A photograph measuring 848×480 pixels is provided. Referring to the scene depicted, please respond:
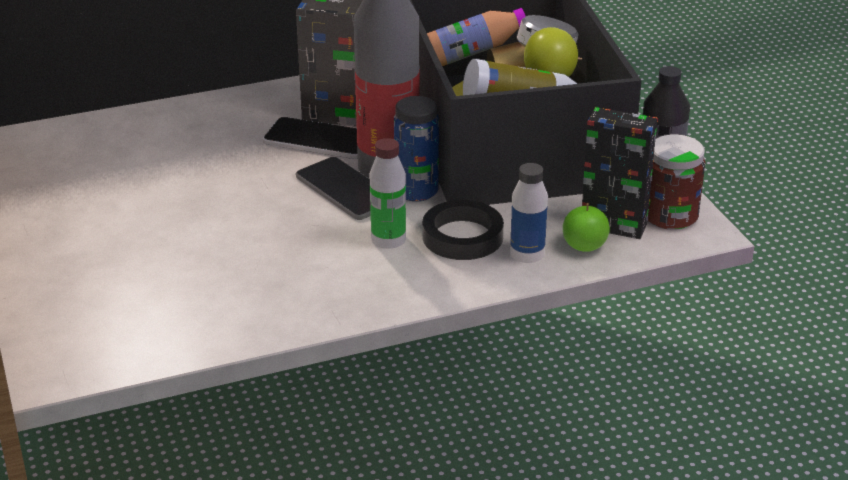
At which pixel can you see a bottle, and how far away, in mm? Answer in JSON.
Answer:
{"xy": [474, 35], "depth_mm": 2195}

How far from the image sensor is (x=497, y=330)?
115.57 inches

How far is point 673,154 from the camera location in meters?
1.940

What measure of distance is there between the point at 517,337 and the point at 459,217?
0.949 metres

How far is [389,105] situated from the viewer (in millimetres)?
2019

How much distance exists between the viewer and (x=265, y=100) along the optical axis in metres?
2.285

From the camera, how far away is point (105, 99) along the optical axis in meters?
2.466

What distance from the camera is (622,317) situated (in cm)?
297.0

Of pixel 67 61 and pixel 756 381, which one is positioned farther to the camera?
pixel 756 381

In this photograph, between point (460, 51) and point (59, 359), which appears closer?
point (59, 359)

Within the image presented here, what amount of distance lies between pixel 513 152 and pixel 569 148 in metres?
0.079

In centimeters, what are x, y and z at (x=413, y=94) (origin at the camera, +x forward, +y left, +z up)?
(203.1, 1.4, 19.9)

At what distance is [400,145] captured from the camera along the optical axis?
2000 mm

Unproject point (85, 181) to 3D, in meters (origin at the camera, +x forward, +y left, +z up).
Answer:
(2.091, 0.476, 0.082)

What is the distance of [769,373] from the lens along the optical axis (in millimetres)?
2825

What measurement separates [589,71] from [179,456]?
3.384 ft

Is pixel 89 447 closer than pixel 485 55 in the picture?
No

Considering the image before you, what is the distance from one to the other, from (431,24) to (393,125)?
30.9cm
